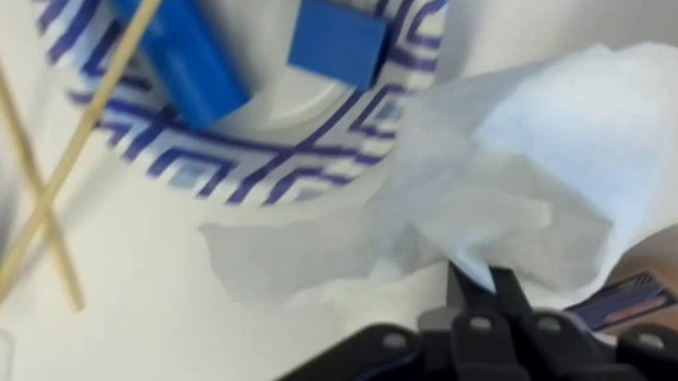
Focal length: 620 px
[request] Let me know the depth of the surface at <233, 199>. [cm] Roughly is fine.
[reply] approx. 26 centimeters
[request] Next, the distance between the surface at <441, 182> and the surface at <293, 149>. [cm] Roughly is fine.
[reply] approx. 12 centimeters
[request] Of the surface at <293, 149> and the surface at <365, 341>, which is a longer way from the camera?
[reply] the surface at <293, 149>
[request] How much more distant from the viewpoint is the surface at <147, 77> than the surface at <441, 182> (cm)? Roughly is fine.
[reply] approx. 11 centimeters
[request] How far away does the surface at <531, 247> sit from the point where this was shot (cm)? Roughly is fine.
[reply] approx. 15 centimeters
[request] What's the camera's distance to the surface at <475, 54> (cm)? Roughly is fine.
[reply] approx. 27 centimeters
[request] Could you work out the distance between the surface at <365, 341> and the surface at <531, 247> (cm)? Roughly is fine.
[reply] approx. 6 centimeters
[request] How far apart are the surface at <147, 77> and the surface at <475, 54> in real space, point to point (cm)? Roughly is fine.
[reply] approx. 14 centimeters
